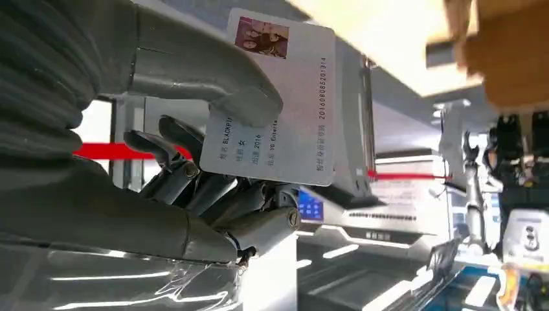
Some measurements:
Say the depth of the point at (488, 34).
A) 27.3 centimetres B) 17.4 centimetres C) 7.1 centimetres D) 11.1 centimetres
B
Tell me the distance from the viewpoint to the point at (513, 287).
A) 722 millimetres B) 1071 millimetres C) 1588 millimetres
C
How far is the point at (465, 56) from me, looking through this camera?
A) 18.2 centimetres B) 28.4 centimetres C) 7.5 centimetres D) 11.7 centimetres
A
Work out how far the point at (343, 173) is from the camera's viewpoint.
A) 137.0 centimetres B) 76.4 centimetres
A
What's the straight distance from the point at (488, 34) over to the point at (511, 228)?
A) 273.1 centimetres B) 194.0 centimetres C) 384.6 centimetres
B
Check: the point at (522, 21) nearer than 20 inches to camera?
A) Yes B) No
A
